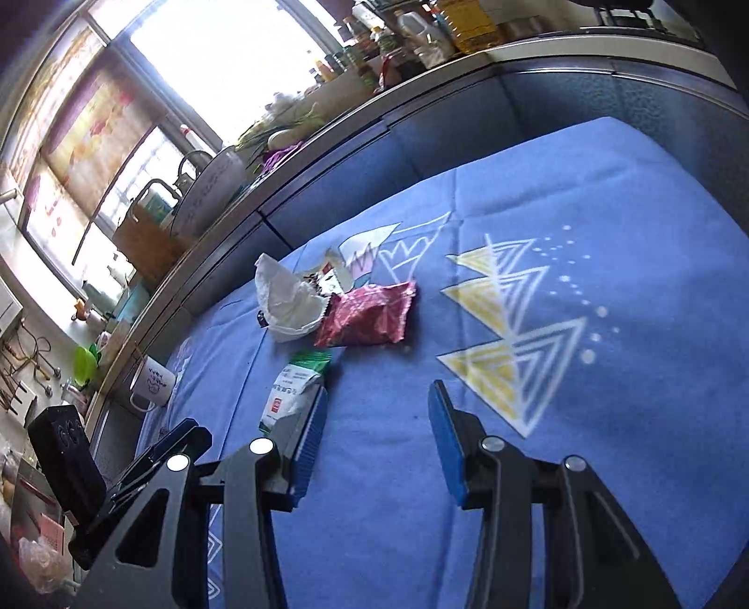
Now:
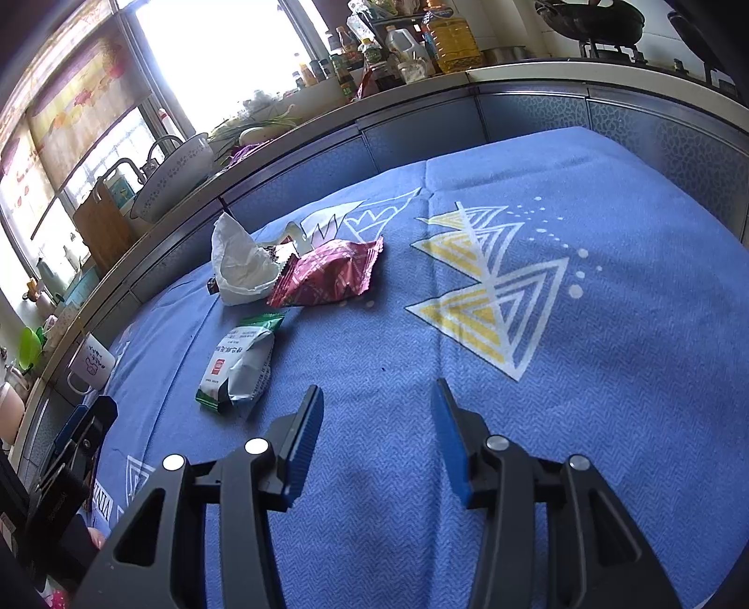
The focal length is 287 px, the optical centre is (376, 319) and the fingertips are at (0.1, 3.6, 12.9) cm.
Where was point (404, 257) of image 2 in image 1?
[435, 303]
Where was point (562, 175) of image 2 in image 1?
[592, 195]
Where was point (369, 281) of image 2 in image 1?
[404, 330]
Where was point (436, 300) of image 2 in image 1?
[463, 352]
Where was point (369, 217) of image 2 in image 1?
[402, 250]
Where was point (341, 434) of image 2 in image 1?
[380, 471]
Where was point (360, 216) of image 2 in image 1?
[394, 248]
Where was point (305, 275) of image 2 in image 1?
[346, 320]
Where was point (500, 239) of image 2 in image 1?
[523, 291]
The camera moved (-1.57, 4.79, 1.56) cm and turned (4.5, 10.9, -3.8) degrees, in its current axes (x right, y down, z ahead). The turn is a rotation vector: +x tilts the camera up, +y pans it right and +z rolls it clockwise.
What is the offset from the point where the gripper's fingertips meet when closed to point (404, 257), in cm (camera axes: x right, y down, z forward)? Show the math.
In image 1: (435, 303)
Lens distortion: small
Corrected for the turn = (435, 303) rotated by (-4.5, -10.9, 3.8) degrees = (380, 328)
Shift in y = 328 - 257 = 71 px
Pixels from centre = 328 - 319 = 9 px
Depth = (focal length * move down - pixels from centre * move ahead) / shift = (287 * 4.79 - 9 * 1.56) / 71 = (1374.73 - 14.04) / 71 = 1360.69 / 71 = 19.2 cm
Right of the camera = (x - centre x) * depth / focal length = (404 - 376) * 19.2 / 287 = 1.9 cm
Down from the camera = (y - centre y) * depth / focal length = (257 - 319) * 19.2 / 287 = -4.1 cm
Offset = (right, down, depth) - fingertips = (1.9, -4.1, 19.2) - (0.1, 3.6, 12.9) = (1.8, -7.7, 6.3) cm
Between the fingers? no
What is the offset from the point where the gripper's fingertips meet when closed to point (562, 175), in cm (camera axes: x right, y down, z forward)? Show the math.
In image 1: (592, 195)
Lens distortion: too large to triangulate
Depth by eye ≈ 18.1 cm
Right of the camera ≈ 15.6 cm
Down from the camera ≈ -12.0 cm
Offset = (right, down, depth) - fingertips = (15.6, -12.0, 18.1) - (0.1, 3.6, 12.9) = (15.5, -15.6, 5.2) cm
Between the fingers? no
